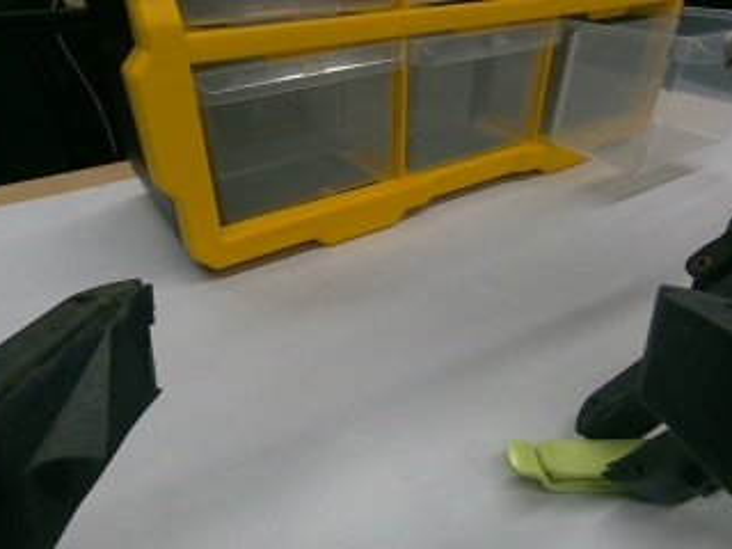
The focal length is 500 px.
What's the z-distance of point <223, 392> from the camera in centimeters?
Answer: Approx. 20.0cm
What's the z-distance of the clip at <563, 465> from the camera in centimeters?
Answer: Approx. 15.9cm
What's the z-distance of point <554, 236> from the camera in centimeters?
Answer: Approx. 30.8cm
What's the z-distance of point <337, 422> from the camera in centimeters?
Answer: Approx. 18.8cm
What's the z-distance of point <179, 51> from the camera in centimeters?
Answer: Approx. 20.1cm
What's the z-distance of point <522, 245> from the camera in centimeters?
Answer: Approx. 29.8cm
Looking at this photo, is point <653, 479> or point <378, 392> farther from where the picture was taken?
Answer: Point <378, 392>
